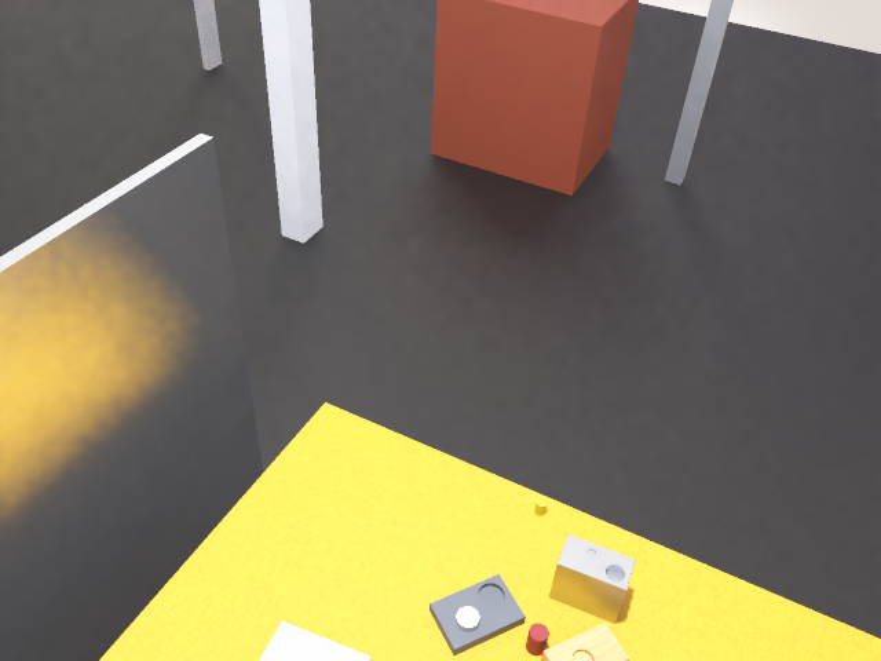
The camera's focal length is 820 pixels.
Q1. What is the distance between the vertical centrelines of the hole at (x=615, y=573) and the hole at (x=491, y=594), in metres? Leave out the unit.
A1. 0.14

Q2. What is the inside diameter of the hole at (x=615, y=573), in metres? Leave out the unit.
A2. 0.02

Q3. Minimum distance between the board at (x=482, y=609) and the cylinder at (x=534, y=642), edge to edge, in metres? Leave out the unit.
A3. 0.02

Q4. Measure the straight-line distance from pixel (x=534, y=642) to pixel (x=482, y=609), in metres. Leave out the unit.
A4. 0.08

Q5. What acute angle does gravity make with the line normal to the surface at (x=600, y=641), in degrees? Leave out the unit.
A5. 0

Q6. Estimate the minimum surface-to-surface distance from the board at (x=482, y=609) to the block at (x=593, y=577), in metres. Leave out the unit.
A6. 0.05

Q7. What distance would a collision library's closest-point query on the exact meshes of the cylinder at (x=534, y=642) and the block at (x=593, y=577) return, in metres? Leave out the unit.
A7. 0.06

